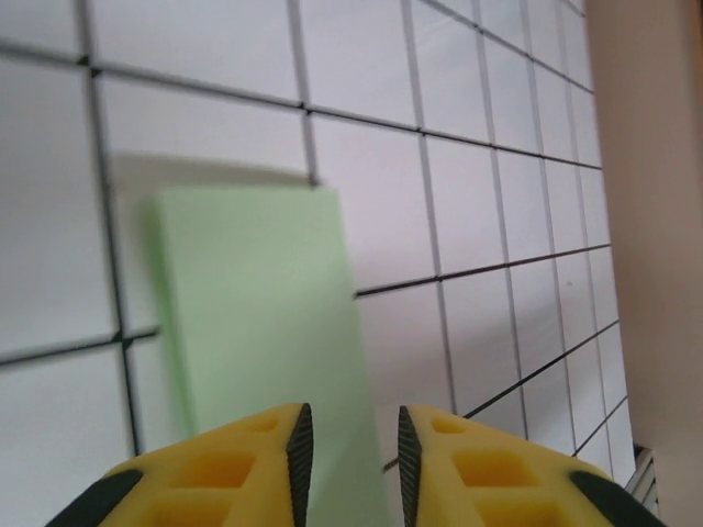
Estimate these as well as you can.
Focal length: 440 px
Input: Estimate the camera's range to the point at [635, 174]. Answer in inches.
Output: About 23.8 inches.
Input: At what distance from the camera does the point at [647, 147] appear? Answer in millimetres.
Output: About 593 millimetres.
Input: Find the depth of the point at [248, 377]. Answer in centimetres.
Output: About 19.1 centimetres.
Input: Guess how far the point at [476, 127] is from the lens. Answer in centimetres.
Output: About 34.5 centimetres.
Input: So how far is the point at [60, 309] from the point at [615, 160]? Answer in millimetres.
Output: About 694 millimetres.
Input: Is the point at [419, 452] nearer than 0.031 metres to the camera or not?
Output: No.
